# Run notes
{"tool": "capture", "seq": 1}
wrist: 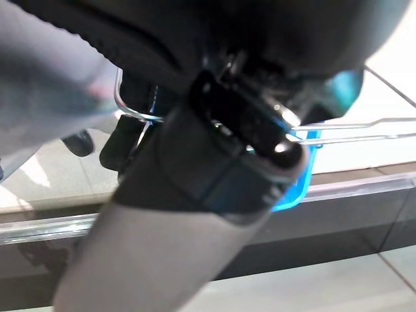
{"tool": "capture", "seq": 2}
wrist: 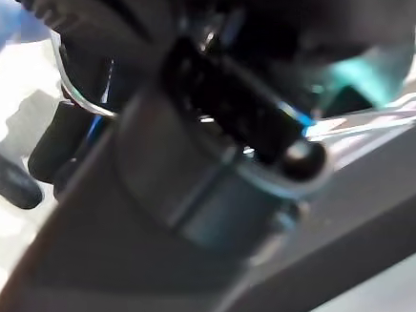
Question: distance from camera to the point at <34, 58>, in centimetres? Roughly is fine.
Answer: Approx. 44 cm.

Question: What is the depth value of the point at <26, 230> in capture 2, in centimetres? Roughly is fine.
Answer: Approx. 52 cm.

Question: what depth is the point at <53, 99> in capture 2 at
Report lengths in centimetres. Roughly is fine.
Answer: Approx. 46 cm.

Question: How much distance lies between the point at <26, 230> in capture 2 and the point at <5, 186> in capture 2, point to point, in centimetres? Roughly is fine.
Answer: Approx. 10 cm.

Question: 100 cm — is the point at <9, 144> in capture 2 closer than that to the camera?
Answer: Yes.

